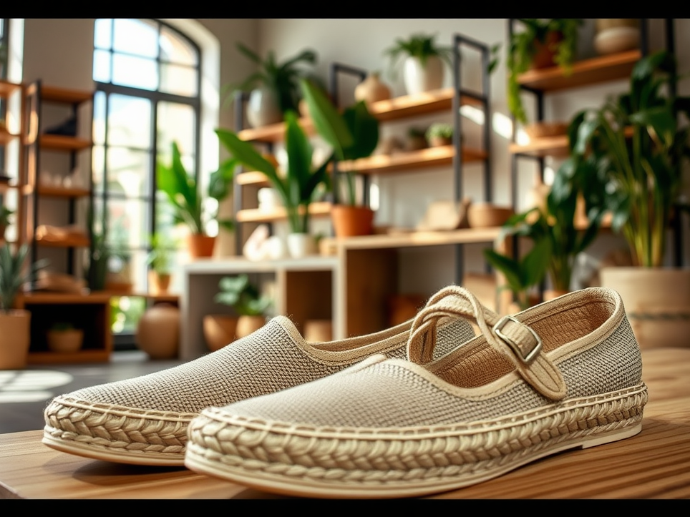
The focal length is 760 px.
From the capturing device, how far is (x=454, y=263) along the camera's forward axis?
399cm

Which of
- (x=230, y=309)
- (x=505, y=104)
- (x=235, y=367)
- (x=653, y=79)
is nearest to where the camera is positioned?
(x=235, y=367)

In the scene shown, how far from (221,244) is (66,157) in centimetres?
113

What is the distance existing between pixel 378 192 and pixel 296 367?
12.8 ft

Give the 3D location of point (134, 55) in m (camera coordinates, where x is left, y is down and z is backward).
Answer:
(1.37, -1.32, -4.94)

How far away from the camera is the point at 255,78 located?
465 centimetres

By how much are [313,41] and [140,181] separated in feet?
4.79

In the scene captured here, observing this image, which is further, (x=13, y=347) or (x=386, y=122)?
(x=386, y=122)

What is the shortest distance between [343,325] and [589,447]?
8.92ft

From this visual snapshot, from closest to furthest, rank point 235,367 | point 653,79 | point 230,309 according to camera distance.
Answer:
point 235,367 → point 653,79 → point 230,309

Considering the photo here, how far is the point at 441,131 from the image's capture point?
3766 mm

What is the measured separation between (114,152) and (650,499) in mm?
4803

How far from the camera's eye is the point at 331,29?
4825 millimetres

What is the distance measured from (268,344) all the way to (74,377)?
2.68 m

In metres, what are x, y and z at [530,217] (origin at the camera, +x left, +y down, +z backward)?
(-0.80, -0.17, -3.26)

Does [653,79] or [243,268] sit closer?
[653,79]

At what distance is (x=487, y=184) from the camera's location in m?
3.83

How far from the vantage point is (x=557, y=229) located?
2.88 metres

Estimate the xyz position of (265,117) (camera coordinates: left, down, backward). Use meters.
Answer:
(0.49, -0.87, -4.68)

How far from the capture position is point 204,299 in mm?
4405

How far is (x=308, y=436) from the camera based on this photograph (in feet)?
1.40

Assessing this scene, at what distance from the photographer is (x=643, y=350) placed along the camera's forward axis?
7.14 feet

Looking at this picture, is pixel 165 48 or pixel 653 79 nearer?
pixel 653 79
